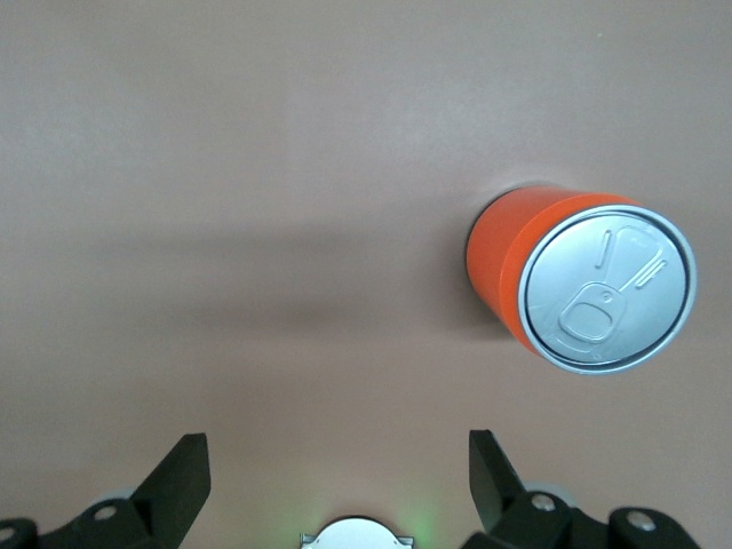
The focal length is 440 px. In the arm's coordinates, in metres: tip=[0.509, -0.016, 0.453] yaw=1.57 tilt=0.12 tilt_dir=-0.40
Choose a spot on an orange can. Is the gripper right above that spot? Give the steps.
Orange can: at (585, 285)
Where the gripper would land: (372, 246)
Gap right in the image ≈ 0.205 m
Gap up in the image ≈ -0.008 m
Image right, in the arm's axes = (cos(yaw), sin(yaw)) = (cos(1.57), sin(1.57)) = (0.001, 1.000)
Image up, in the arm's axes = (-sin(yaw), cos(yaw)) = (-1.000, 0.001)
Move = gap right × image right + gap up × image up = 0.205 × (0.001, 1.000) + (-0.008) × (-1.000, 0.001) = (0.008, 0.205) m
Target = tip + move = (0.509, -0.016) + (0.008, 0.205) = (0.517, 0.189) m
Distance to move = √(0.008² + 0.205²) = 0.205 m
Lined up (within 0.02 m)? 0.205 ≥ 0.02, so no
